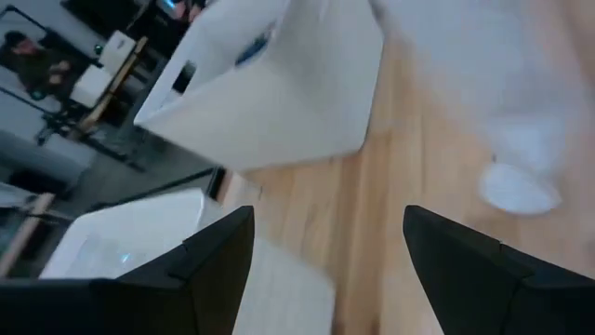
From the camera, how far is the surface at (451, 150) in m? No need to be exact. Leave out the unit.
0.3

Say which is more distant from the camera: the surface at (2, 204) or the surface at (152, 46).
surface at (152, 46)

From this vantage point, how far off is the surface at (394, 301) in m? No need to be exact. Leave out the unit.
0.3

